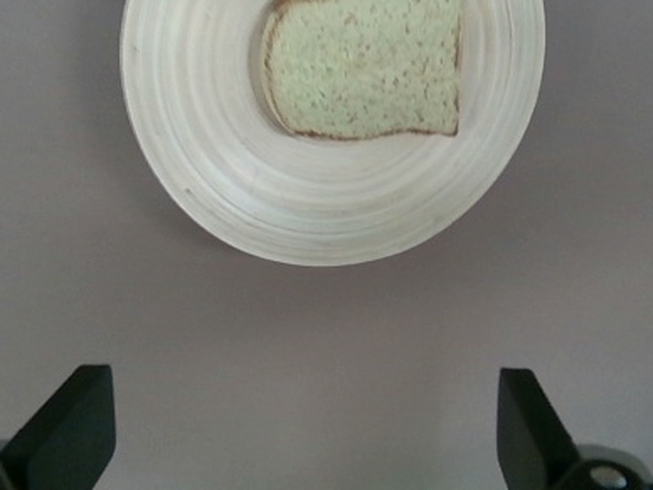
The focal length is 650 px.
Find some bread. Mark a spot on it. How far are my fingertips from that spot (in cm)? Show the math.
Where the fingertips would meet: pixel (305, 407), depth: about 16.4 cm
Bread: pixel (359, 56), depth: about 46.2 cm
Forward = object depth - fingertip depth = 46.2 - 16.4 = 29.8 cm
Right of the fingertips: about 1.9 cm
Down from the fingertips: about -13.6 cm
Total distance = sqrt(forward^2 + right^2 + down^2) = sqrt(29.8^2 + 1.9^2 + (-13.6)^2) = 32.8 cm
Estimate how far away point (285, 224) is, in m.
0.49
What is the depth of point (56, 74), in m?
0.43
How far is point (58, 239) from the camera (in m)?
0.47
